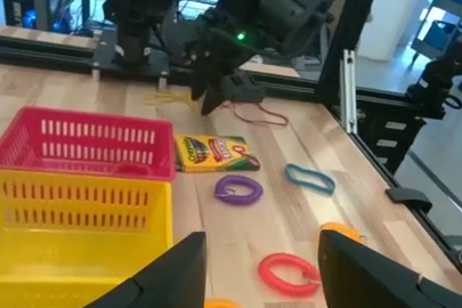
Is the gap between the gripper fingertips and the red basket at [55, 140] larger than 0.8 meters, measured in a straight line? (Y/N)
N
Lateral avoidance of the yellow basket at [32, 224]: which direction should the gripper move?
right
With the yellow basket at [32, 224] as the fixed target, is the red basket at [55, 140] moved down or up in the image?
down
